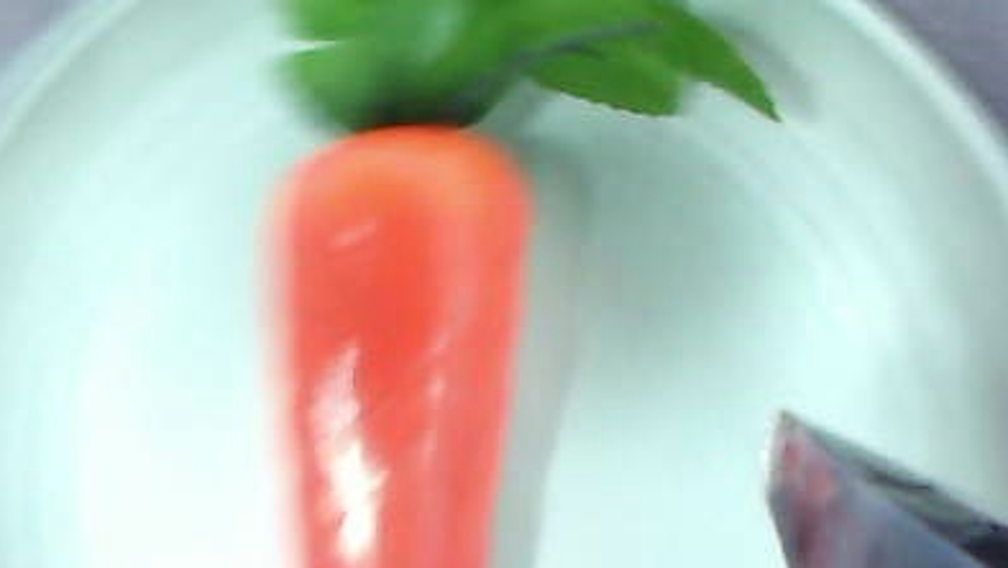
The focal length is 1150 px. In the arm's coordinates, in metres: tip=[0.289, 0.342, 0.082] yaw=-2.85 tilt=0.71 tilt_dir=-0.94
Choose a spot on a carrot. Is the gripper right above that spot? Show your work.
Carrot: at (402, 377)
Going straight down, the gripper lands at: (484, 483)
Gap right in the picture ~ -0.005 m
Gap up in the picture ~ 0.013 m
Picture right, in the arm's axes = (cos(yaw), sin(yaw)) = (cos(-2.85), sin(-2.85)) = (-0.958, -0.287)
Picture up, in the arm's axes = (-sin(yaw), cos(yaw)) = (0.287, -0.958)
Move = gap right * picture right + gap up * picture up = -0.005 * (-0.958, -0.287) + 0.013 * (0.287, -0.958) = (0.009, -0.011) m
New position = tip + move = (0.289, 0.342) + (0.009, -0.011) = (0.298, 0.331) m
Distance to move = sqrt(0.009**2 + (-0.011)**2) = 0.014 m
Lined up (within 0.02 m)? 0.014 < 0.02, so yes
